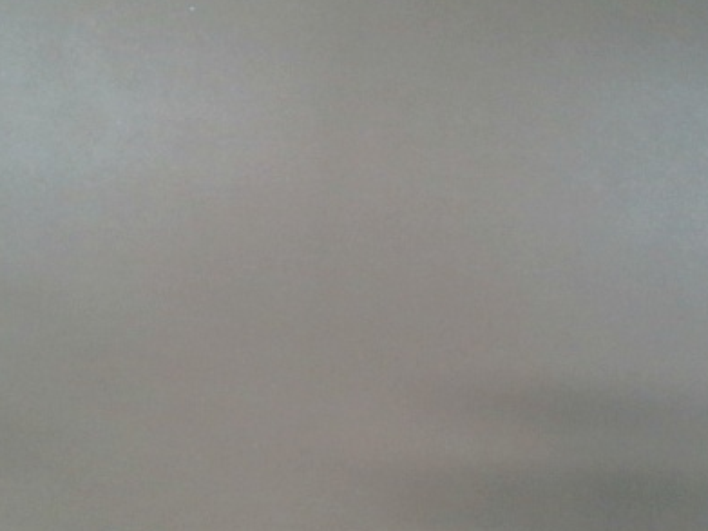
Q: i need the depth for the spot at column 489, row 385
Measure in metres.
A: 0.571
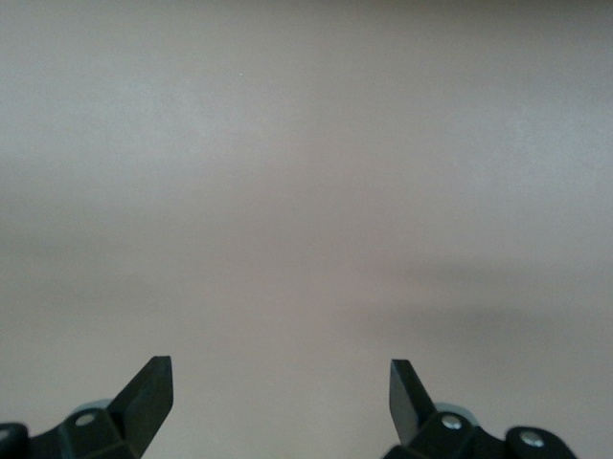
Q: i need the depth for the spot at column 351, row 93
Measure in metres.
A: 0.533
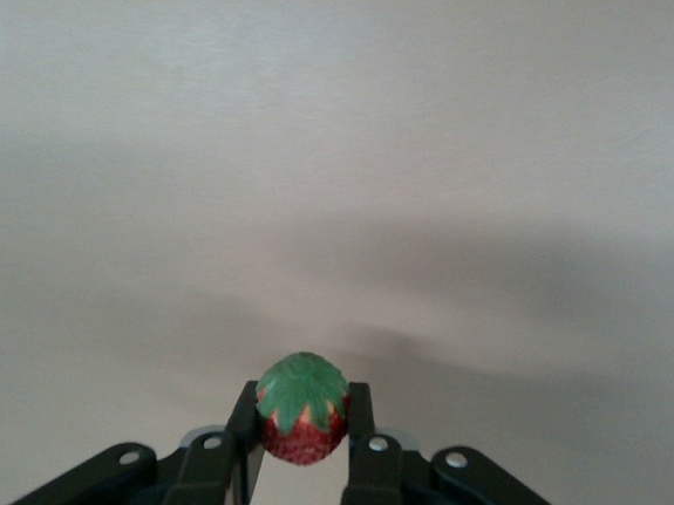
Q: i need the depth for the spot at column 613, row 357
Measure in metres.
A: 0.205
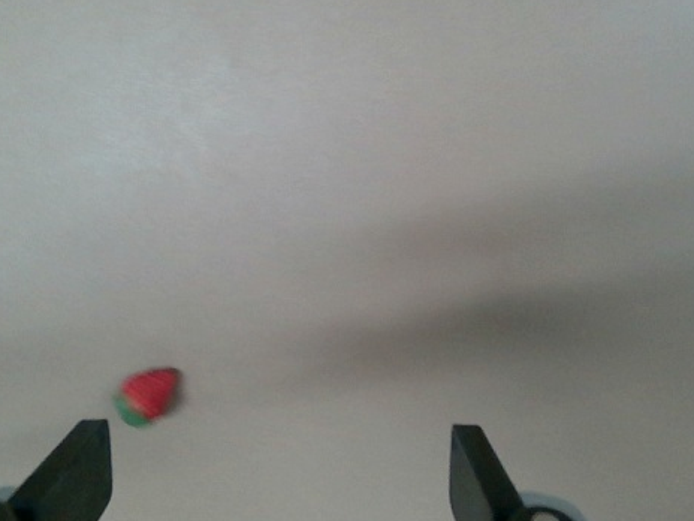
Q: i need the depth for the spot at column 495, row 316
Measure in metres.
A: 0.359
